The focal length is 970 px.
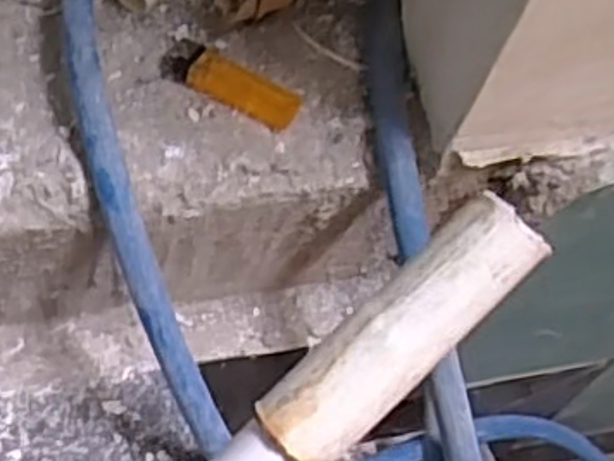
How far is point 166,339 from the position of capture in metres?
0.51

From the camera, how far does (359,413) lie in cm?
24.6

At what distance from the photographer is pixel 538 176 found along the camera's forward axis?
57.8cm

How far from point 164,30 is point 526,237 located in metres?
0.38

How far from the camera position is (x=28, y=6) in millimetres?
567

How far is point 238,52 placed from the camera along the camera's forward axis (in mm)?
574

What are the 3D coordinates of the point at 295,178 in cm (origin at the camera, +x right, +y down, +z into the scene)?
(-0.8, -3.0, 55.2)

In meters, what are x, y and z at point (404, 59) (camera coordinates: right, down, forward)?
(0.055, -0.100, 0.574)

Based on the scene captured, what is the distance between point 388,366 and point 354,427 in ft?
0.06

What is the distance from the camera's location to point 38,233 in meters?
0.51

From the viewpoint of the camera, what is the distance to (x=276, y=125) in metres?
0.55

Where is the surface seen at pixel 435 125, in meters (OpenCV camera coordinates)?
(0.069, -0.060, 0.560)

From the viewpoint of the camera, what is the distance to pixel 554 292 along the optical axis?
688 mm

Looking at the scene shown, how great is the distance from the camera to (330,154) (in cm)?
55.7
